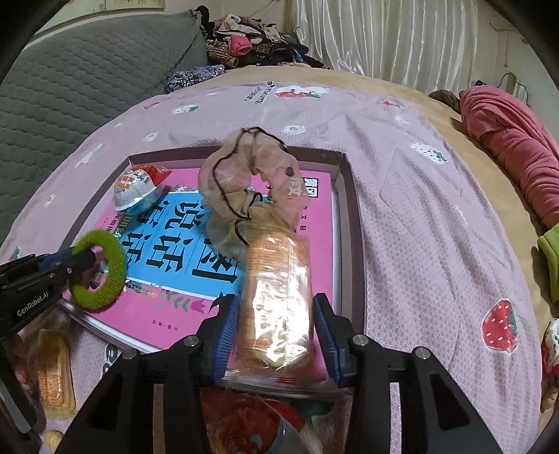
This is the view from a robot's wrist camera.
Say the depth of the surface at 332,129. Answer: 29.4 centimeters
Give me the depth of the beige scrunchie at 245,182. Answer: 16.1 centimeters
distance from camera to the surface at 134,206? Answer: 17.9 centimeters
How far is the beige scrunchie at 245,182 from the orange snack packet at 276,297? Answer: 9.4 centimeters
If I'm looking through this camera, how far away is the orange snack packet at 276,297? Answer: 11.3 centimeters
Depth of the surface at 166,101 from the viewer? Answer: 50.1 centimeters
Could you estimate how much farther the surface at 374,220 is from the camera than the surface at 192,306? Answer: 4.3 centimeters
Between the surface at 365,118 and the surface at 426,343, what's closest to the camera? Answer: the surface at 426,343
